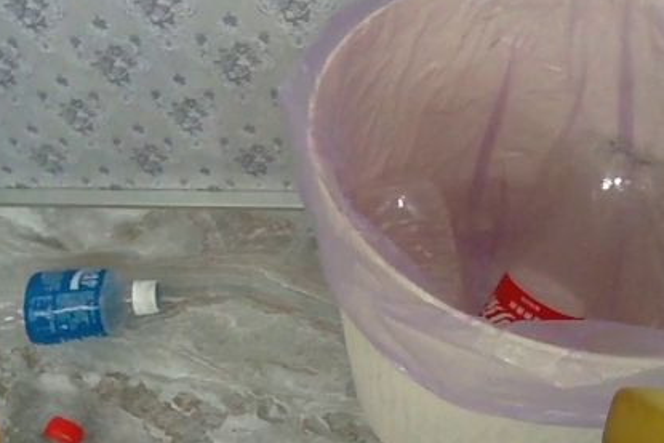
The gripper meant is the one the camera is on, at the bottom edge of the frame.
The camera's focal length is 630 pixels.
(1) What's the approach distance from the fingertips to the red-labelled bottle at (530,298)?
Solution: For the fingertips to be even with the red-labelled bottle at (530,298), the arm must advance 28.7 cm.
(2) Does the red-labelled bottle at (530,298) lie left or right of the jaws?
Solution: Aligning the TCP with the red-labelled bottle at (530,298) requires a shift to the right.
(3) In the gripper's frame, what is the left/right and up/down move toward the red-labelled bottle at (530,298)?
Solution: Aligning the claw with the red-labelled bottle at (530,298) in the gripper's own frame takes 16.3 cm right and 18.0 cm down.
